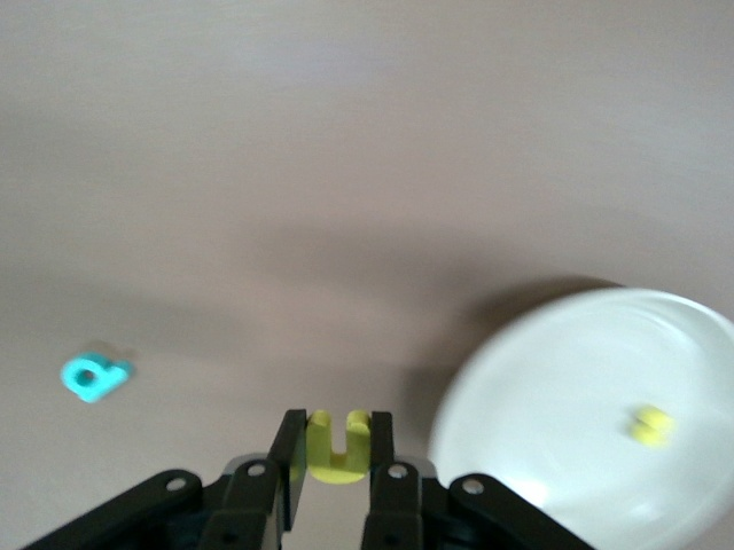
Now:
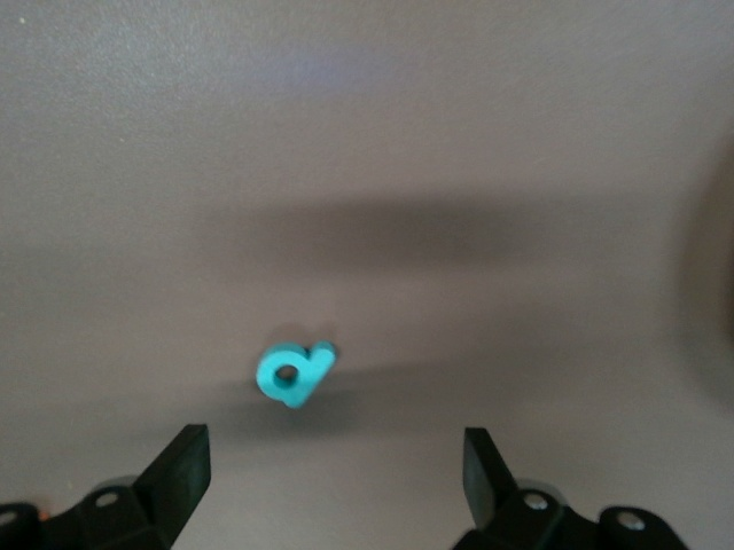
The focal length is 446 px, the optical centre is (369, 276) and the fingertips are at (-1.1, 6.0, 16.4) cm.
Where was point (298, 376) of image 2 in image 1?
[95, 381]
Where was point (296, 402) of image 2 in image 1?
[88, 398]
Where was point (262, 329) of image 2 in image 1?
[82, 338]
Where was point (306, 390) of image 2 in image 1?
[98, 392]
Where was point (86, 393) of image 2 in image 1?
out of view
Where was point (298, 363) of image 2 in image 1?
[97, 372]
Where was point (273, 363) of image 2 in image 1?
[77, 366]
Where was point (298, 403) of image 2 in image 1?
[90, 399]
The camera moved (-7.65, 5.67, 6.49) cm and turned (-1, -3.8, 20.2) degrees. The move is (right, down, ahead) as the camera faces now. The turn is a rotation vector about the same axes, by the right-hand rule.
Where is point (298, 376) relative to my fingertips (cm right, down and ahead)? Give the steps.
In image 1: (95, 381)
Lens distortion: small
With the camera's turn undone = (95, 381) rotated by (1, 3.8, -20.2) degrees = (184, 449)
Disparity in x = 184 - 298 = -114 px
Pixels from centre = 184 - 369 = -185 px
Depth = (focal length · move right - pixels from centre · move ahead) / disparity = (446 · (-7.65) - (-185) · 6.49) / (-114) = (-3411.9 - (-1200.65)) / (-114) = -2211.25 / (-114) = 19.4 cm
Right of the camera = (x - centre x) · depth / focal length = (298 - 369) · 19.4 / 446 = -3.1 cm
Down from the camera = (y - centre y) · depth / focal length = (376 - 276) · 19.4 / 446 = 4.3 cm
From the fingertips = (right, down, depth) - fingertips = (-3.1, 4.3, 19.4) - (-1.1, 6.0, 16.4) = (-2.0, -1.7, 3.0) cm
Would the fingertips close on that exact spot? no
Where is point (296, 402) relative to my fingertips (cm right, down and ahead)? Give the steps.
In image 1: (88, 398)
Lens distortion: small
With the camera's turn undone = (88, 398) rotated by (1, 3.8, -20.2) degrees = (183, 466)
Disparity in x = 183 - 296 = -113 px
Pixels from centre = 183 - 369 = -186 px
Depth = (focal length · move right - pixels from centre · move ahead) / disparity = (446 · (-7.65) - (-186) · 6.49) / (-113) = (-3411.9 - (-1207.14)) / (-113) = -2204.76 / (-113) = 19.5 cm
Right of the camera = (x - centre x) · depth / focal length = (296 - 369) · 19.5 / 446 = -3.2 cm
Down from the camera = (y - centre y) · depth / focal length = (402 - 276) · 19.5 / 446 = 5.5 cm
From the fingertips = (right, down, depth) - fingertips = (-3.2, 5.5, 19.5) - (-1.1, 6.0, 16.4) = (-2.1, -0.5, 3.1) cm
Would the fingertips close on that exact spot? no
